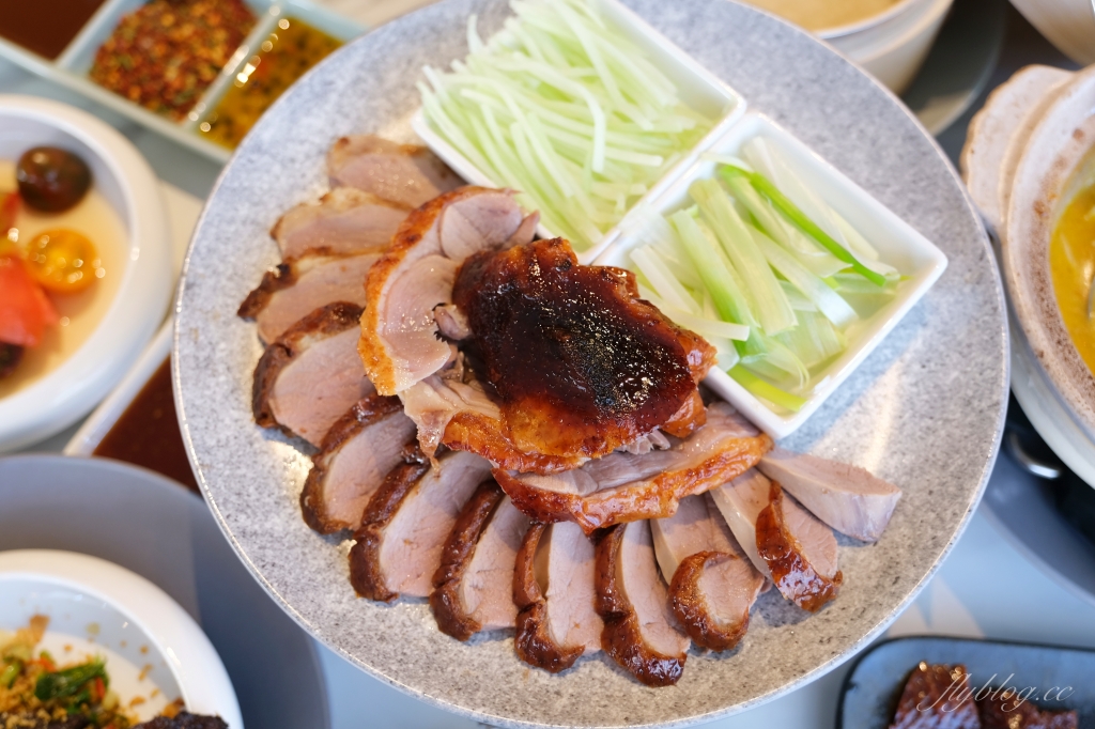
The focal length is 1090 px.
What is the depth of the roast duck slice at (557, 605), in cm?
36.6
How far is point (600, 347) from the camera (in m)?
0.369
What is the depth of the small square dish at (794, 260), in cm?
41.2
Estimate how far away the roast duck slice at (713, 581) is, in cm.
36.8
